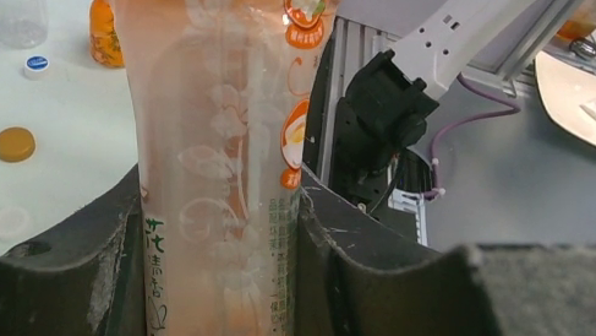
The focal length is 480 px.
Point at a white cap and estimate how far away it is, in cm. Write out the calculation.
Pixel: (10, 222)
Opposite edges: (11, 207), (11, 238)
Size in the image = 238 - 207 = 31 px
Actual size ≈ 3.0 cm
Distance from the camera = focal length × actual size / size in the image = 480 × 3.0 / 31 = 46.5 cm
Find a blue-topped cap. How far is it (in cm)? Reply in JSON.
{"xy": [35, 64], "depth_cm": 58.2}
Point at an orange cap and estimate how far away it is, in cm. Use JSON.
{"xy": [15, 143], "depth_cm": 50.0}
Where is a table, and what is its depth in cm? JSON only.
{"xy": [65, 120], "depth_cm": 55.0}
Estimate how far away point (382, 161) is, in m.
0.55
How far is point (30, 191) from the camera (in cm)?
47.7
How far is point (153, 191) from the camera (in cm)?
9.1
